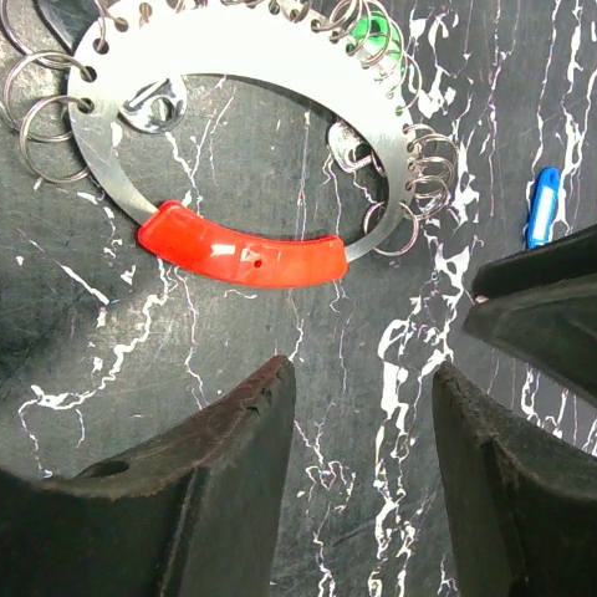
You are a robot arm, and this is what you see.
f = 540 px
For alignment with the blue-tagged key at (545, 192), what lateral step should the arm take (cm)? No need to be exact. Best guess: 10 cm right.
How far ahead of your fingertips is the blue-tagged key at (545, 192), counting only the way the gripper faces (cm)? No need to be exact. About 16 cm.
